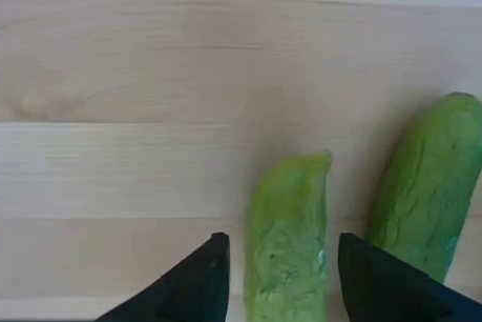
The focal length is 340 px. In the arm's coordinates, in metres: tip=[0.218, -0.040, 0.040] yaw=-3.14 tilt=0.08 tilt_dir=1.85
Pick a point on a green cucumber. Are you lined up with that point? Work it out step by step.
Green cucumber: pixel (284, 290)
Where the gripper would land: (283, 219)
Offset right in the image: about 0.001 m
Offset up in the image: about -0.032 m
Image right, in the arm's axes = (cos(yaw), sin(yaw)) = (cos(-3.14), sin(-3.14)) = (-1.000, -0.002)
Image up, in the arm's axes = (-sin(yaw), cos(yaw)) = (0.002, -1.000)
Move = offset right * image right + offset up * image up = 0.001 * (-1.000, -0.002) + (-0.032) * (0.002, -1.000) = (-0.001, 0.032) m
New position = tip + move = (0.218, -0.040) + (-0.001, 0.032) = (0.217, -0.008) m
Length of the move = sqrt((-0.001)^2 + 0.032^2) = 0.032 m
Lined up (within 0.02 m)? 0.032 >= 0.02, so no
